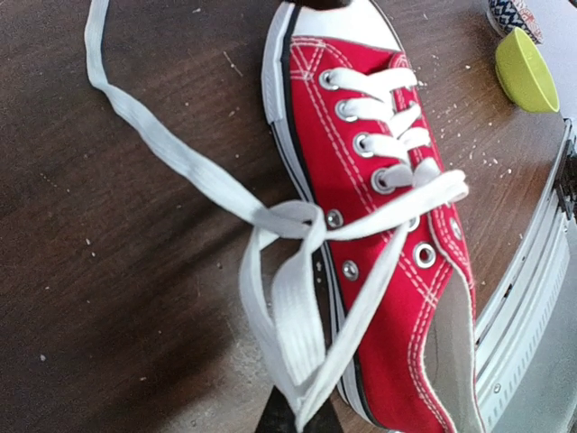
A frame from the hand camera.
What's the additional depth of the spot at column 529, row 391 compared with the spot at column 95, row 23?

Roughly 13.7 cm.

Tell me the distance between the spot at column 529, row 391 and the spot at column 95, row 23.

Roughly 51.3 cm.

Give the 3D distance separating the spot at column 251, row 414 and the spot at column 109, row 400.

Roughly 6.9 cm.

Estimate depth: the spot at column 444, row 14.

Roughly 25.4 cm.

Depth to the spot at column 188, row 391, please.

Roughly 11.9 cm.

